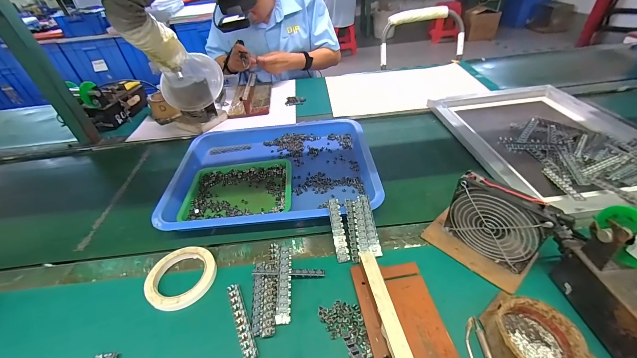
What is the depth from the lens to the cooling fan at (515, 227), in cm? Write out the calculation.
Edges: (458, 180), (584, 240)
True span across the line of sight ≈ 20.2 cm
Apparent span = √((584 - 458)² + (240 - 180)²) = 140 px
Focal length ≈ 270 px
Distance = focal length × true span / apparent span = 270 × 20.2 / 140 = 39.0 cm
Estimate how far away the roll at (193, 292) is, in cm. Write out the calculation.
Edges: (145, 278), (215, 278)
True span across the line of sight ≈ 11.1 cm
Apparent span = 215 - 145 = 70 px
Distance = focal length × true span / apparent span = 270 × 11.1 / 70 = 42.8 cm
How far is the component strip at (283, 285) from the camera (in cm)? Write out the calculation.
Edges: (284, 246), (282, 324)
True span across the line of sight ≈ 11.5 cm
Apparent span = √((284 - 282)² + (324 - 246)²) = 78 px
Distance = focal length × true span / apparent span = 270 × 11.5 / 78 = 39.8 cm
